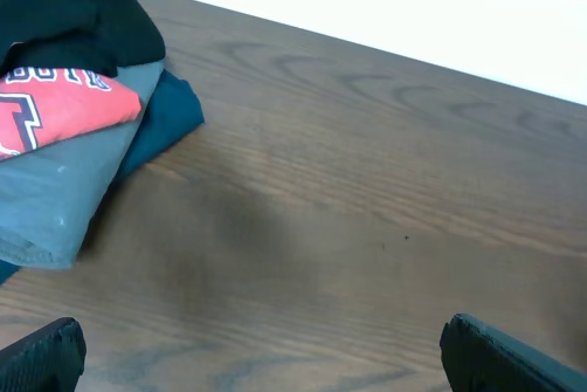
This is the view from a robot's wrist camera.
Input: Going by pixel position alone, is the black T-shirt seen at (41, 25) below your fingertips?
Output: No.
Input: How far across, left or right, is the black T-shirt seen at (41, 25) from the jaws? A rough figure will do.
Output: Left: 18 cm.
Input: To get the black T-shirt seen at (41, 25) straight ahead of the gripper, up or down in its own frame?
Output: Up.
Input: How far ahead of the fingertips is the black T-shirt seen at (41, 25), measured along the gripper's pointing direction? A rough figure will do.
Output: Around 27 cm.
